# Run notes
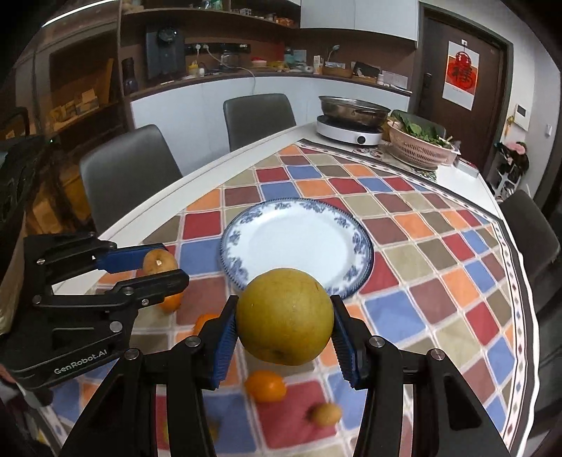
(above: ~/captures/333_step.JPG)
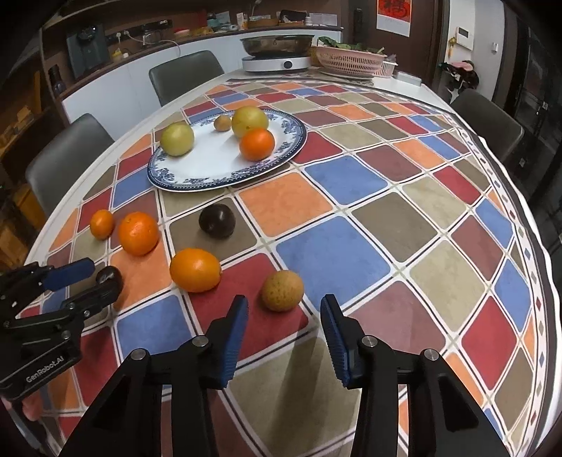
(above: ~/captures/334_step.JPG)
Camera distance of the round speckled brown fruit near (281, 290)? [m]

0.128

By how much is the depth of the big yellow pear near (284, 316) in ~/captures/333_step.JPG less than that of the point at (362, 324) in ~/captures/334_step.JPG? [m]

0.045

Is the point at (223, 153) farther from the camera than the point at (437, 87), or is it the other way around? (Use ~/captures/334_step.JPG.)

point at (437, 87)

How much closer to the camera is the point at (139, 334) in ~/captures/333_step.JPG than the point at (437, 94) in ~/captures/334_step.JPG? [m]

1.080

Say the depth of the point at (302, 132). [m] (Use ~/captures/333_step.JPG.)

0.747

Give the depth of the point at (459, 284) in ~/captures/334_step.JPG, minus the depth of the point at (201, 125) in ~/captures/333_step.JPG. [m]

-0.796

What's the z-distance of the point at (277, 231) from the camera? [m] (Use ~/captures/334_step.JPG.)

0.179

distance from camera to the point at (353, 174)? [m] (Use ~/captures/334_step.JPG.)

0.220

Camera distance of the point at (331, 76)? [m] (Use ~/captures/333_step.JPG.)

1.432

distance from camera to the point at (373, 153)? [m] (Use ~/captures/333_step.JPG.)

0.632

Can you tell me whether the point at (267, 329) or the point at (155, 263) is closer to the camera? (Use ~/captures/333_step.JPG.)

point at (267, 329)

